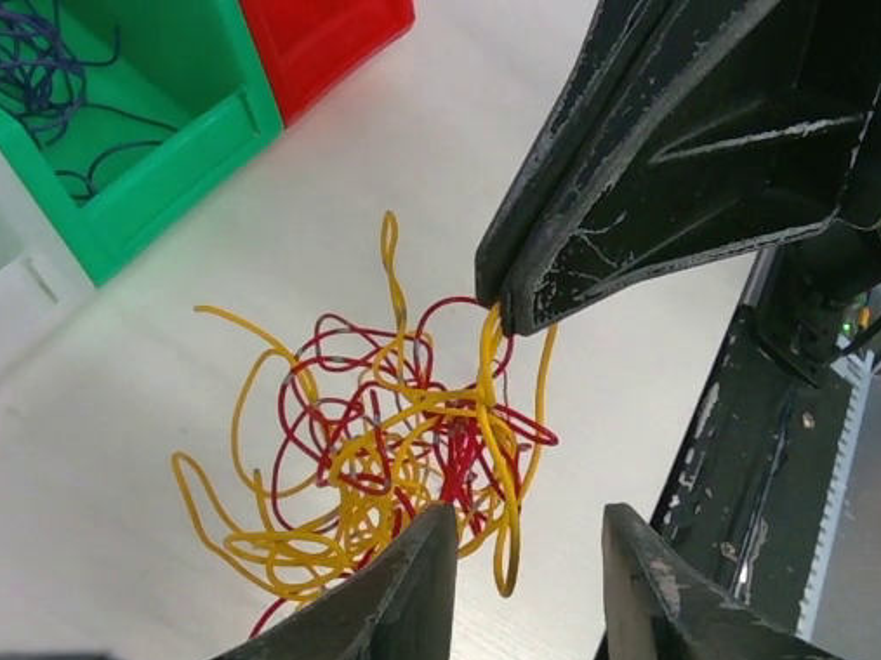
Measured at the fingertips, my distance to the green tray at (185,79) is 30.9 cm.
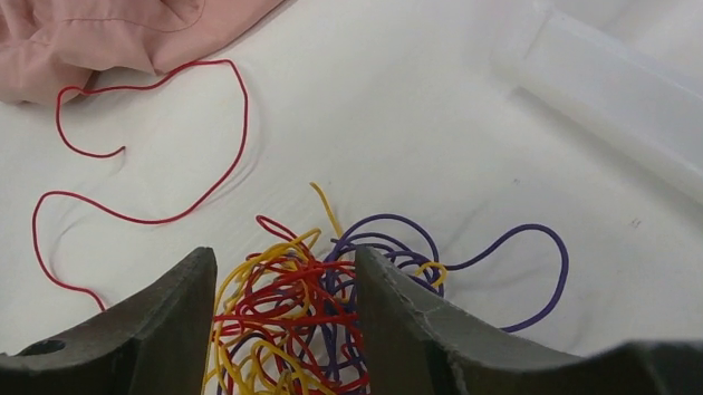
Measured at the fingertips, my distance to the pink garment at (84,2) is 22.4 cm.
